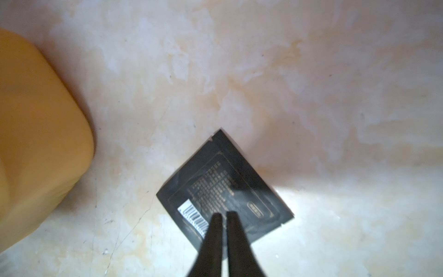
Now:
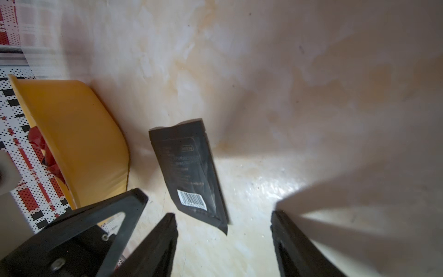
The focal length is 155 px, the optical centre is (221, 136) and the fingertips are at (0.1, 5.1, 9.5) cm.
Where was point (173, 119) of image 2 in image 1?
[201, 132]
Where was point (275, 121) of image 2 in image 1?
[324, 161]
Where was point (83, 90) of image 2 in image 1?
[32, 50]
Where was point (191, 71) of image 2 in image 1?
[248, 95]
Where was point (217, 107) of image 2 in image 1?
[267, 135]
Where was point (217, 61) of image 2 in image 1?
[284, 97]
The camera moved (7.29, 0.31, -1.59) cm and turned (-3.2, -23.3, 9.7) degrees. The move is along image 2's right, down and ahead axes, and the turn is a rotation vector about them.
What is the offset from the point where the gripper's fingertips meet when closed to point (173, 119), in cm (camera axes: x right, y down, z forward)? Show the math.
In image 1: (201, 132)
Lens distortion: small
Corrected for the turn = (201, 132) rotated by (3.2, 23.3, -9.7) degrees = (264, 121)
Disparity in x = 264 - 173 = 91 px
Pixels from centre = 264 - 221 = 43 px
Depth = (focal length * move right - pixels from centre * move ahead) / disparity = (155 * 7.29 - 43 * (-1.59)) / 91 = (1129.95 - (-68.37)) / 91 = 1198.32 / 91 = 13.2 cm
Right of the camera = (x - centre x) * depth / focal length = (173 - 221) * 13.2 / 155 = -4.1 cm
Down from the camera = (y - centre y) * depth / focal length = (119 - 136) * 13.2 / 155 = -1.4 cm
From the fingertips = (right, down, depth) - fingertips = (-4.1, -1.4, 13.2) - (0.1, 5.1, 9.5) = (-4.2, -6.5, 3.7) cm
Between the fingers? no
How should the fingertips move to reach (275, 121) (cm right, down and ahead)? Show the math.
In image 1: (324, 161)
Lens distortion: small
Corrected for the turn = (324, 161) rotated by (3.2, 23.3, -9.7) degrees = (462, 129)
Disparity in x = 462 - 275 = 187 px
Pixels from centre = 462 - 221 = 241 px
Depth = (focal length * move right - pixels from centre * move ahead) / disparity = (155 * 7.29 - 241 * (-1.59)) / 187 = (1129.95 - (-383.19)) / 187 = 1513.14 / 187 = 8.1 cm
Right of the camera = (x - centre x) * depth / focal length = (275 - 221) * 8.1 / 155 = 2.8 cm
Down from the camera = (y - centre y) * depth / focal length = (121 - 136) * 8.1 / 155 = -0.8 cm
From the fingertips = (right, down, depth) - fingertips = (2.8, -0.8, 8.1) - (0.1, 5.1, 9.5) = (2.7, -5.9, -1.4) cm
Between the fingers? no
